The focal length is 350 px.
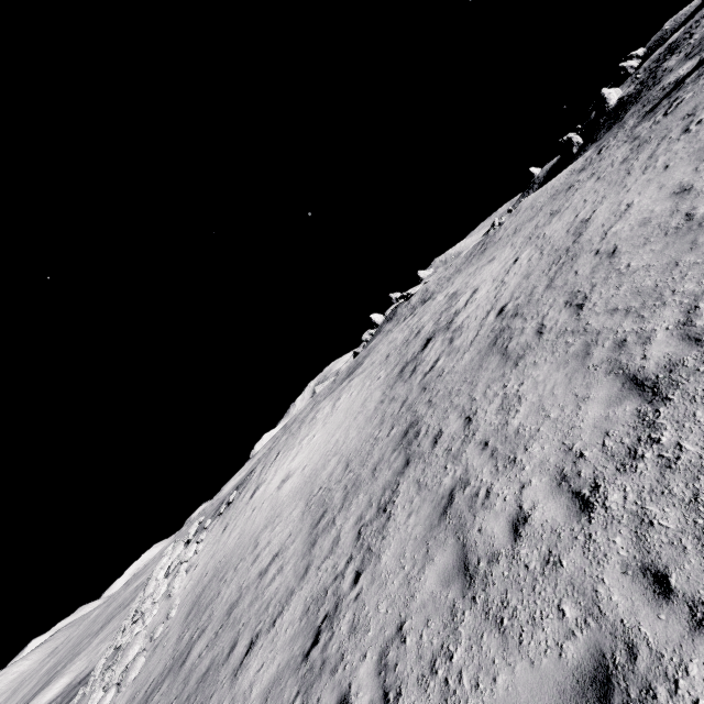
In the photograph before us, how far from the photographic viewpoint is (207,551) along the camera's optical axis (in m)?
18.0

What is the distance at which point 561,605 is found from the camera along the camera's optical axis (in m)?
4.27

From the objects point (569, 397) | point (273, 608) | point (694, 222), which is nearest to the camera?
point (569, 397)

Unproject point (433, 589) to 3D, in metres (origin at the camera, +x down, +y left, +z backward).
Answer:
(4.03, -1.39, -5.99)

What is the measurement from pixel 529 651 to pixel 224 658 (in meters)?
9.40

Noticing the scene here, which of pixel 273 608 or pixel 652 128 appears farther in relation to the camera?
pixel 652 128

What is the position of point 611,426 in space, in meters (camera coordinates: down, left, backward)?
(1.18, -4.13, -5.61)

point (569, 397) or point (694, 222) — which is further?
point (694, 222)

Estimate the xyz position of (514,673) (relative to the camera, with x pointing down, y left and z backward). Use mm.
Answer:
(3781, -1907, -4137)

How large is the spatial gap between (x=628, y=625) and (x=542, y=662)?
3.43ft

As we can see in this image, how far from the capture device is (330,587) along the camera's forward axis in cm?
843

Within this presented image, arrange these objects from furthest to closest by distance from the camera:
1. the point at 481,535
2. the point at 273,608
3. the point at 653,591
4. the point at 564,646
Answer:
1. the point at 273,608
2. the point at 481,535
3. the point at 564,646
4. the point at 653,591

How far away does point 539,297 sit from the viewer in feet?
37.6

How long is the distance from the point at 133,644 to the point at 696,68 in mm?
41273

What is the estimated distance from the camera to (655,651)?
3.36m

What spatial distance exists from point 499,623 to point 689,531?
2.53m

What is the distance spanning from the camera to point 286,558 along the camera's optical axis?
1143 centimetres

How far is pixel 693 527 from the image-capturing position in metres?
3.83

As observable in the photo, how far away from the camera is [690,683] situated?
10.00 feet

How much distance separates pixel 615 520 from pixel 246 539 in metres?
14.6

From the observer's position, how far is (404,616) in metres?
6.05

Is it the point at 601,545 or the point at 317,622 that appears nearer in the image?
the point at 601,545

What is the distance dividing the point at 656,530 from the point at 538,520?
155cm
